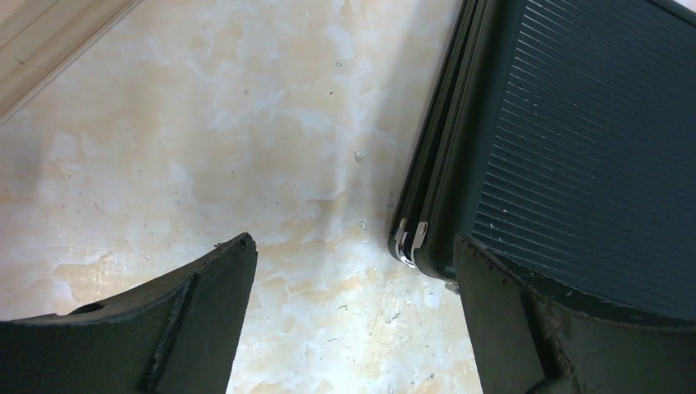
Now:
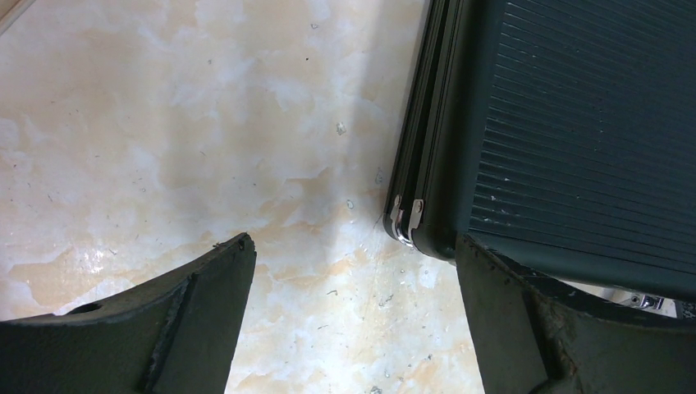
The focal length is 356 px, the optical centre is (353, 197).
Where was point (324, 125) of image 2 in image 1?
[343, 153]
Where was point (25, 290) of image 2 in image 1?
[66, 288]
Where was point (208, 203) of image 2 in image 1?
[235, 218]
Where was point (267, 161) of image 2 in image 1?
[290, 182]
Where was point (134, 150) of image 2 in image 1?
[173, 167]
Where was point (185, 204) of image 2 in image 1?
[214, 218]
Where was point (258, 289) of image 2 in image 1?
[274, 300]
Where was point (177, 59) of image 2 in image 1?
[217, 89]
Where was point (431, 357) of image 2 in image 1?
[433, 376]
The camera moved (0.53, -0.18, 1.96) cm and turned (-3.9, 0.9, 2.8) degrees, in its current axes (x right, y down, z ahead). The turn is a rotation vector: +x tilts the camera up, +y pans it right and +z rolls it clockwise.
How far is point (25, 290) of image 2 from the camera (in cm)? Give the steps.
Match in image 1: (66, 288)
Lens distortion: small
Without the rotation = (66, 288) rotated by (3.9, -0.9, -2.8) degrees = (66, 277)
Disparity in x = 66 − 25 = 41 px
Pixels from centre = 66 − 353 = -287 px
Depth = (focal length × move right − pixels from centre × move ahead) ÷ disparity = (356 × 0.53 − (-287) × 1.96) ÷ 41 = (188.68 − (-562.52)) ÷ 41 = 751.2 ÷ 41 = 18.3 cm
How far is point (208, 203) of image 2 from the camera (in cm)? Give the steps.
Match in image 1: (235, 218)
Lens distortion: small
Without the rotation = (235, 218) rotated by (3.9, -0.9, -2.8) degrees = (230, 200)
Disparity in x = 230 − 208 = 22 px
Pixels from centre = 230 − 353 = -123 px
Depth = (focal length × move right − pixels from centre × move ahead) ÷ disparity = (356 × 0.53 − (-123) × 1.96) ÷ 22 = (188.68 − (-241.08)) ÷ 22 = 429.76 ÷ 22 = 19.5 cm
